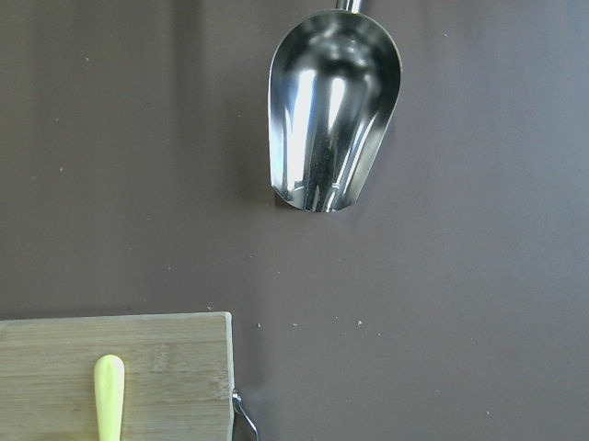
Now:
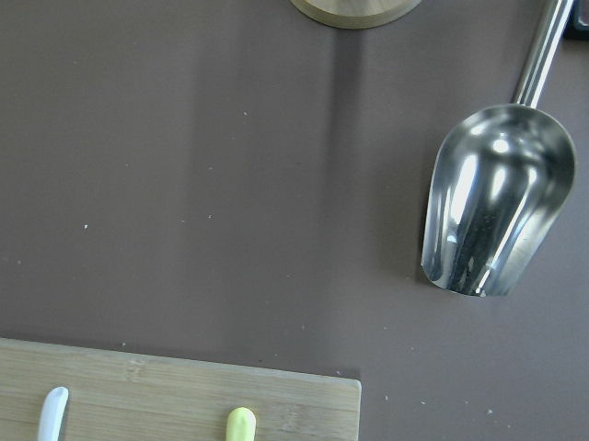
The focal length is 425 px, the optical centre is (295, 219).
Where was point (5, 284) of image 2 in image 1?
out of view
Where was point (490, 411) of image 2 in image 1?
[359, 322]
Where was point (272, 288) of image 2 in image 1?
[133, 234]
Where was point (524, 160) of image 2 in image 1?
[355, 69]
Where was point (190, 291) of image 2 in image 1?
[49, 248]
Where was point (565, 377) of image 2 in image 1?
[426, 279]
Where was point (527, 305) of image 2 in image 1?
[383, 215]
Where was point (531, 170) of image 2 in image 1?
[363, 79]
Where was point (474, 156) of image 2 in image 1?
[309, 71]
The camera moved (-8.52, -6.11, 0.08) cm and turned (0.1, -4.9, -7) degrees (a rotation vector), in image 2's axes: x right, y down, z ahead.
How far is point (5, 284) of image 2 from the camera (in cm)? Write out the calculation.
In image 1: out of view, so can't triangulate
Depth by eye ≈ 38.9 cm
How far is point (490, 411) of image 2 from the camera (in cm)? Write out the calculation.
In image 1: (359, 322)
Lens distortion: small
Corrected for the turn = (359, 322) rotated by (-0.1, 4.9, 7) degrees = (383, 334)
Parallax in x = 383 - 490 = -107 px
Pixels from centre = 383 - 295 = 88 px
Depth = (focal length * move right - pixels from centre * move ahead) / parallax = (425 * (-8.52) - 88 * 0.08) / (-107) = (-3621 - 7.04) / (-107) = -3628.04 / (-107) = 33.9 cm
